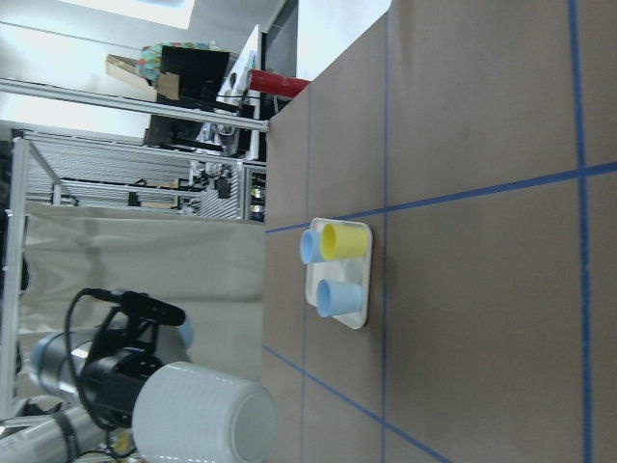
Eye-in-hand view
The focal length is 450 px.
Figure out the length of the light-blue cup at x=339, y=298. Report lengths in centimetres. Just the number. 9.3
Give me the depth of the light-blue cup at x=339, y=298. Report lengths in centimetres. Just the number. 86.7
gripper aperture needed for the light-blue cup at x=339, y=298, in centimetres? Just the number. 6.4
